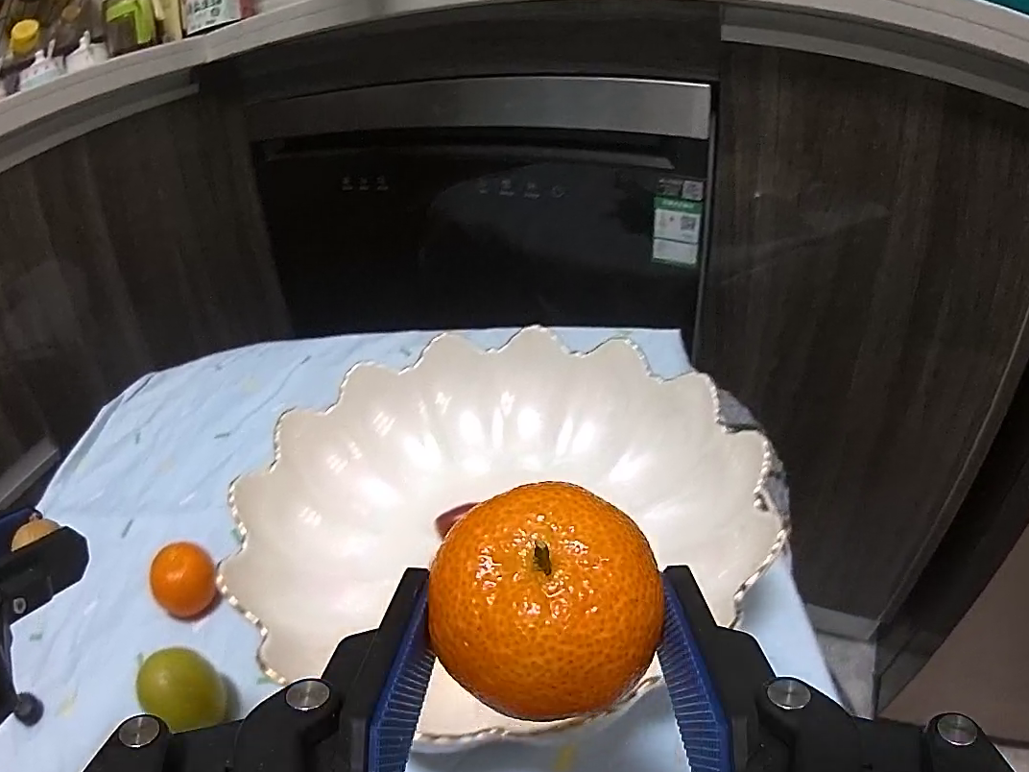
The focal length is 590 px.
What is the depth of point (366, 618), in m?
0.291
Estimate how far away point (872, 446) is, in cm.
55.4
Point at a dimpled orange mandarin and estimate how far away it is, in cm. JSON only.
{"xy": [544, 581], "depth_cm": 9.6}
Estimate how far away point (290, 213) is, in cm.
69.8
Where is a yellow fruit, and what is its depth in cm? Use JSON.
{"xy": [181, 686], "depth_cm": 22.3}
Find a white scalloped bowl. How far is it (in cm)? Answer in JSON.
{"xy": [346, 503], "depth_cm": 34.9}
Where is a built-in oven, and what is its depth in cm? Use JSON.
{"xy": [480, 200], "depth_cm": 58.1}
